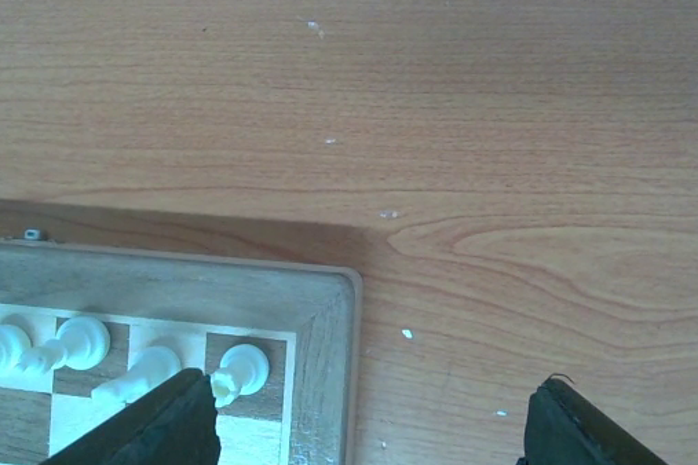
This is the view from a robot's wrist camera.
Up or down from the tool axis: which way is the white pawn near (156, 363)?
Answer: down
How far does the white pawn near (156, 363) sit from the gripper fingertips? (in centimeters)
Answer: 12.6cm
